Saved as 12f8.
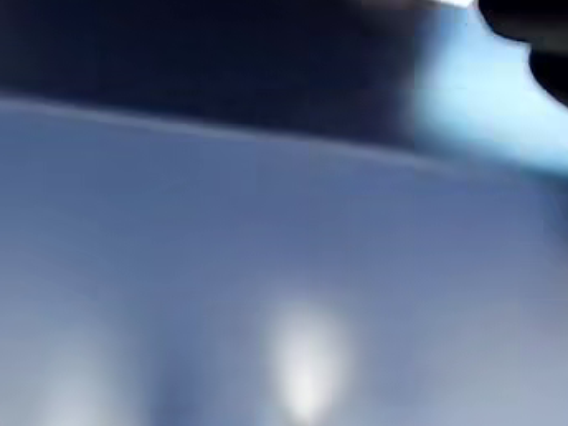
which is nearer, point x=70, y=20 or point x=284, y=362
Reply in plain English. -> It's point x=70, y=20.
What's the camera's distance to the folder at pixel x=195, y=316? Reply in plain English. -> I'd estimate 10.4 centimetres.
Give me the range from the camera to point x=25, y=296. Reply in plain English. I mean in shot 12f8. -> Looks like 9.3 centimetres.
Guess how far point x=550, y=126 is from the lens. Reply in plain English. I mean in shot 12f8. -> Its depth is about 9.0 centimetres.
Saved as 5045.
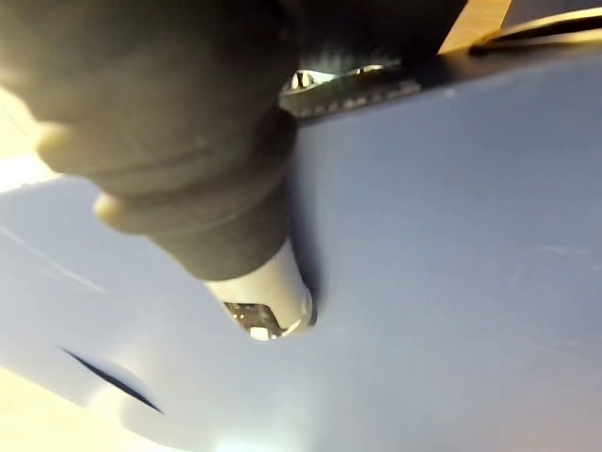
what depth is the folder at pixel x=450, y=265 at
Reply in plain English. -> The depth is 10.0 centimetres.
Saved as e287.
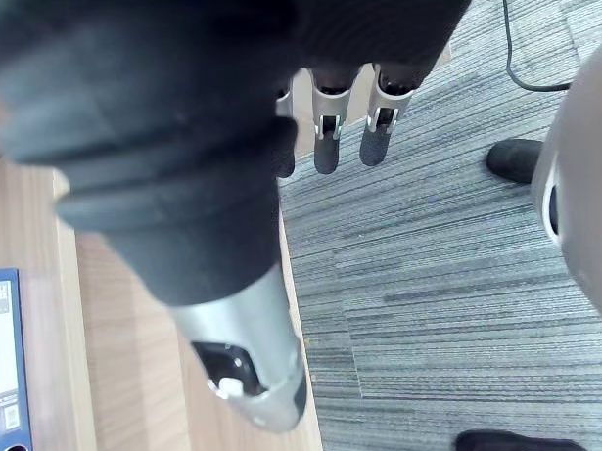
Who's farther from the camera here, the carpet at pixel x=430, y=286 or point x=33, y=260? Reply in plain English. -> It's the carpet at pixel x=430, y=286.
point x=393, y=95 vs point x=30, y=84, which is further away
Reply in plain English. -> point x=393, y=95
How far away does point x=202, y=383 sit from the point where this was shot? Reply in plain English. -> Roughly 73.3 centimetres from the viewpoint.
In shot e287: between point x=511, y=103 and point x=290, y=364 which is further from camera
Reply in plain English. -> The more distant is point x=511, y=103.
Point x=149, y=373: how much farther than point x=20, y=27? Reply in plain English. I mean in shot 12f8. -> Around 5.2 centimetres deeper.
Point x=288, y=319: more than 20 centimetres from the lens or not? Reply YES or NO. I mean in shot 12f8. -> NO
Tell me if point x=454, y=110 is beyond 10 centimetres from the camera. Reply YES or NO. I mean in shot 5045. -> NO
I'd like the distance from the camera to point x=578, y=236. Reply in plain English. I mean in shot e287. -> Approximately 12.1 centimetres.
